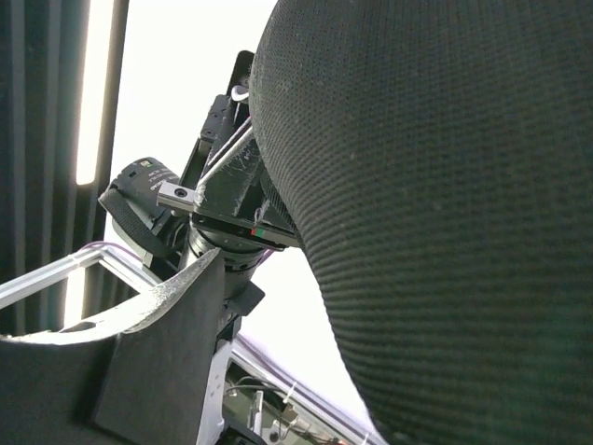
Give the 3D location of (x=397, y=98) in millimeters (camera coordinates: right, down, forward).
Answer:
(18, -22, 66)

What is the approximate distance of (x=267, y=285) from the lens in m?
0.716

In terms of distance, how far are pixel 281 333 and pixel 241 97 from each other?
617 mm

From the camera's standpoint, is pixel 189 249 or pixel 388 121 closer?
pixel 388 121

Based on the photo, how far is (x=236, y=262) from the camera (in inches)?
9.23

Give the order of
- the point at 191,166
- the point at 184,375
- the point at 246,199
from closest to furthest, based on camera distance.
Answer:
1. the point at 184,375
2. the point at 246,199
3. the point at 191,166

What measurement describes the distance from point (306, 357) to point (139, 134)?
561 mm

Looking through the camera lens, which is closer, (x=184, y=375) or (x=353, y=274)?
(x=353, y=274)

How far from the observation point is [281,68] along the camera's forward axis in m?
0.085

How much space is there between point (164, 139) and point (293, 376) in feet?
1.817

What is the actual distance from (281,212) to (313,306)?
1.775 ft

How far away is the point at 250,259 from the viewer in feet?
0.780

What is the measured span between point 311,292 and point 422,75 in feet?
2.055

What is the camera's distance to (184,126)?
66.5 centimetres

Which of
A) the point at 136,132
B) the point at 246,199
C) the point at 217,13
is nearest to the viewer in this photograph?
the point at 246,199

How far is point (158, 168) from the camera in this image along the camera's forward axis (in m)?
0.278

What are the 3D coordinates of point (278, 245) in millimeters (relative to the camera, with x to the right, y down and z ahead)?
(-9, 12, 187)

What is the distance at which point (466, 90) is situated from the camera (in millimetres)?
60

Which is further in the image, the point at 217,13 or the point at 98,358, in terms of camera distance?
the point at 217,13

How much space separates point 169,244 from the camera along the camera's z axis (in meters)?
0.272

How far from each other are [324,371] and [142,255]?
1.811ft

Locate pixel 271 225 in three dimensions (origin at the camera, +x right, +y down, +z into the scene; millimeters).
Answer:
(-12, 1, 175)

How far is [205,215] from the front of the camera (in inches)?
6.80
